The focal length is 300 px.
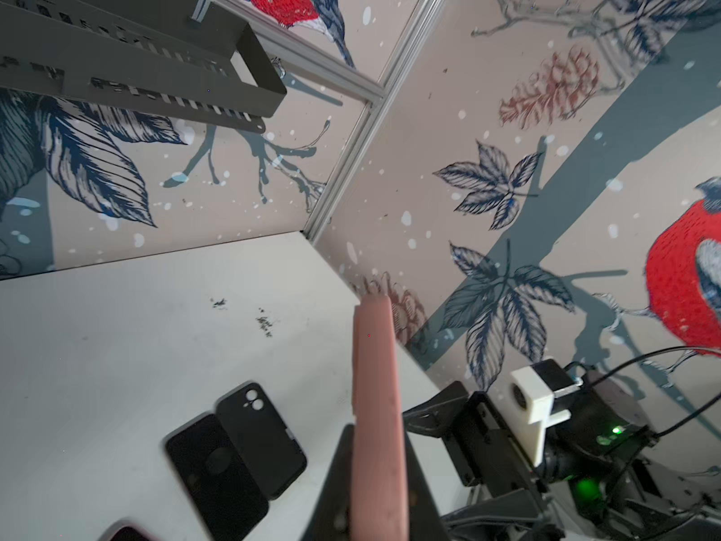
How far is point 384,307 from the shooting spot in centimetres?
9.1

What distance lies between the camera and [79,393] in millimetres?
399

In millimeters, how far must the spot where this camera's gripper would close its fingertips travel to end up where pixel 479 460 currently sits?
263

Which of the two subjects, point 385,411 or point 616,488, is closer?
point 385,411

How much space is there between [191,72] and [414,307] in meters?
0.663

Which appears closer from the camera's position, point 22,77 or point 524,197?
point 22,77

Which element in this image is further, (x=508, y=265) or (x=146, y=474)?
(x=508, y=265)

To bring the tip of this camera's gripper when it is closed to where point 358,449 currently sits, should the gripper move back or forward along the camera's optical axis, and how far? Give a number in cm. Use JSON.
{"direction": "back", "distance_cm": 2.8}

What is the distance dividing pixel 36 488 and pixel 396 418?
461 millimetres

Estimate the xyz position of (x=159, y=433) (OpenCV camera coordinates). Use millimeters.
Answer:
(-260, 198, 411)

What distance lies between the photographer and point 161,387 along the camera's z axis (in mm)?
448

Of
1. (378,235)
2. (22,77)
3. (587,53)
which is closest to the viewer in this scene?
(22,77)

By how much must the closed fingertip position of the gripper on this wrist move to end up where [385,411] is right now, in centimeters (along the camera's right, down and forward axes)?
(0.3, -1.8, -2.4)

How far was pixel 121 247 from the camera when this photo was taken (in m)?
0.555

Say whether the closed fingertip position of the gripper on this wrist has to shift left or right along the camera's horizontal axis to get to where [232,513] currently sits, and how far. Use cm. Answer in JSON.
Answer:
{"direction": "left", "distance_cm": 16.0}

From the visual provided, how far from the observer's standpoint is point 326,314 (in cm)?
72.5

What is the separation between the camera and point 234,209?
2.271 feet

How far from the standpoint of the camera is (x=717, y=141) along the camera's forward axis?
17.29 inches

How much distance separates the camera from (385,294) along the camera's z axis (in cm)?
85.6

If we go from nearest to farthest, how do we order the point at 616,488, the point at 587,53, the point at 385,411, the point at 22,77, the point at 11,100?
the point at 385,411, the point at 22,77, the point at 616,488, the point at 11,100, the point at 587,53

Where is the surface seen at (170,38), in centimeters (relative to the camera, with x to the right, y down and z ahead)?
(-22.3, -25.6, 36.3)

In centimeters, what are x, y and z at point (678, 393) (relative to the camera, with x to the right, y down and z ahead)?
(58.2, 21.0, 53.6)

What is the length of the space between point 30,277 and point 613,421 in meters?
0.736

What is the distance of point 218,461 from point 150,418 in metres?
0.104

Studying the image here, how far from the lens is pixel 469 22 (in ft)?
1.982

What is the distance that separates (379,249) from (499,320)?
345 mm

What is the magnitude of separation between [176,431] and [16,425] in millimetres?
154
